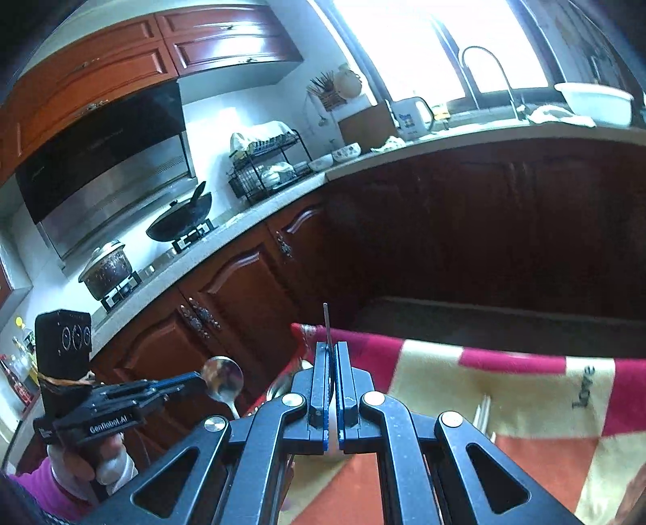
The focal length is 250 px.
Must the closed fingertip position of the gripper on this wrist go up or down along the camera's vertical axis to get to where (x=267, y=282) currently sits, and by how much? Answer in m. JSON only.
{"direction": "up", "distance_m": 0.052}

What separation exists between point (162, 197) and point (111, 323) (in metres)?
0.774

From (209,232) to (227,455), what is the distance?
1.001 meters

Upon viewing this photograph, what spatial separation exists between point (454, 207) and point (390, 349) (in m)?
0.674

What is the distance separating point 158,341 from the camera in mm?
647

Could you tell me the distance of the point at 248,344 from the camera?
87.8 cm

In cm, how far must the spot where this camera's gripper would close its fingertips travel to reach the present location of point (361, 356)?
29.3

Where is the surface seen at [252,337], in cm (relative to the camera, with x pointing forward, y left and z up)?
(89.0, 26.9, -18.8)

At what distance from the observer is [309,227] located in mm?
1042

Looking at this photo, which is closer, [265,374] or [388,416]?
[388,416]

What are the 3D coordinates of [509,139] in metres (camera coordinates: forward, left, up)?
(0.492, -0.552, 0.439)

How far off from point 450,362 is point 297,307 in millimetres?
781

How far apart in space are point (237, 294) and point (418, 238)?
744mm

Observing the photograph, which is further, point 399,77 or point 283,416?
point 399,77

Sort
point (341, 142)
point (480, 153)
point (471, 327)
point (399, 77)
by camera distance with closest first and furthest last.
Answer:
point (480, 153)
point (471, 327)
point (399, 77)
point (341, 142)

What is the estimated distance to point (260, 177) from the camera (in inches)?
46.62

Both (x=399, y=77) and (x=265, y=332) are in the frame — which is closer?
(x=265, y=332)

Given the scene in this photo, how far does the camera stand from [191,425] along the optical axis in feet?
2.333

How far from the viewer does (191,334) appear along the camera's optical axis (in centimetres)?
72.4

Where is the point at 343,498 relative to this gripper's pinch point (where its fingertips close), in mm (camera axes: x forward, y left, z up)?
(111, -23, -244)

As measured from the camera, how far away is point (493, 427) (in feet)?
0.744

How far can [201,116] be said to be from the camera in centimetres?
110.1

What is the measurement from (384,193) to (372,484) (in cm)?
95.7

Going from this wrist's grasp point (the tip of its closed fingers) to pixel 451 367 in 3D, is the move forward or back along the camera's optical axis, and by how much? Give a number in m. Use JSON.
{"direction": "forward", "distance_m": 0.170}

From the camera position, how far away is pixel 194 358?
0.735m

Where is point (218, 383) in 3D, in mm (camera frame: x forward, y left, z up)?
(193, 93, -85)

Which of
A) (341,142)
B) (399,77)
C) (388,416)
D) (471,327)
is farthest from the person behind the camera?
(341,142)
